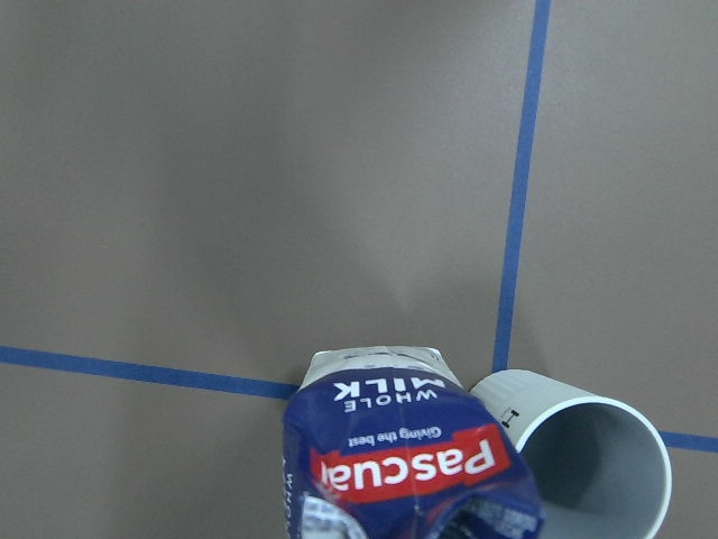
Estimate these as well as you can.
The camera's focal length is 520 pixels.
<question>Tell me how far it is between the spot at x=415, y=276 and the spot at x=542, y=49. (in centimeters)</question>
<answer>17.1</answer>
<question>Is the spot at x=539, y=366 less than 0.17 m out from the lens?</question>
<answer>No</answer>
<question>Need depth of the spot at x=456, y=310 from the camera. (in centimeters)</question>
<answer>33.5</answer>
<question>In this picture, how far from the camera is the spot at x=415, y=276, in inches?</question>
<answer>13.1</answer>
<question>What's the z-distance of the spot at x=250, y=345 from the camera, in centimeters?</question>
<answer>32.4</answer>
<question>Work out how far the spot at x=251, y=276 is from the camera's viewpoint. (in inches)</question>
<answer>12.8</answer>
